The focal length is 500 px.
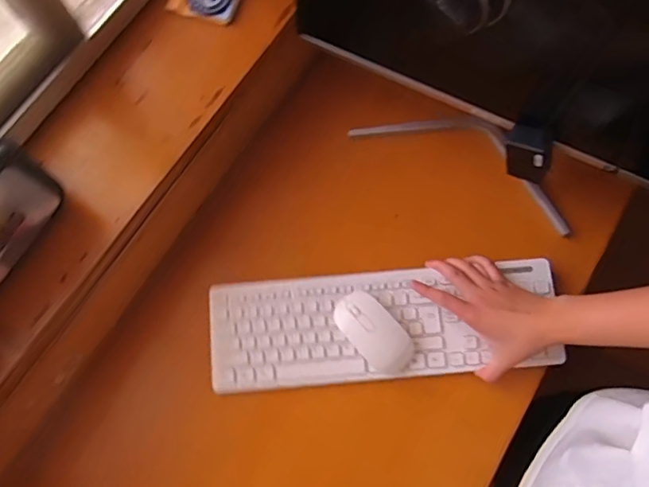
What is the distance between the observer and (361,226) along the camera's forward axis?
2.702 ft

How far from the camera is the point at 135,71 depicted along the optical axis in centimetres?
63.5

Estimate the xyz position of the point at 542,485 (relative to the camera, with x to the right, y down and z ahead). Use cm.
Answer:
(21.3, 23.6, 49.3)

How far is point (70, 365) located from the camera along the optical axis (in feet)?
1.965

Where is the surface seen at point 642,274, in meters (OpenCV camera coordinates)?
(0.714, 0.069, 1.132)

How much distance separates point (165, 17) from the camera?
652 mm

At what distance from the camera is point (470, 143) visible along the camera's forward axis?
71.8 cm

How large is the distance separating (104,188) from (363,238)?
40.1cm

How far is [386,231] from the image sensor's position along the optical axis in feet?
2.676

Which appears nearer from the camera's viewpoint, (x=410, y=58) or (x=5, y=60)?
(x=5, y=60)

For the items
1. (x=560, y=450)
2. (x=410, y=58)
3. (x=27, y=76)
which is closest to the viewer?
(x=560, y=450)

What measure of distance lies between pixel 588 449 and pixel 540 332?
0.409 ft

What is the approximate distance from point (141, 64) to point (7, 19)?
0.488ft

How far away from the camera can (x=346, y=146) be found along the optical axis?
765 millimetres

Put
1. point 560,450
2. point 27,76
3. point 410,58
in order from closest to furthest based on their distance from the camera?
point 560,450
point 27,76
point 410,58

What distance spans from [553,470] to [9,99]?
27.43 inches

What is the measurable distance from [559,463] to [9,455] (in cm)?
60.1

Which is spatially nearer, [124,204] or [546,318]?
[546,318]

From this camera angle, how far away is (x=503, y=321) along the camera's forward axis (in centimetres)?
57.1

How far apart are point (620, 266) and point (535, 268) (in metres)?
0.649

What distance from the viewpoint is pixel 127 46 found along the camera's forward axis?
641mm

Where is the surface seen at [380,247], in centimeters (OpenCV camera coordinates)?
(9.2, 0.6, 83.1)

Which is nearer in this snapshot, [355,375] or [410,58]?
[355,375]
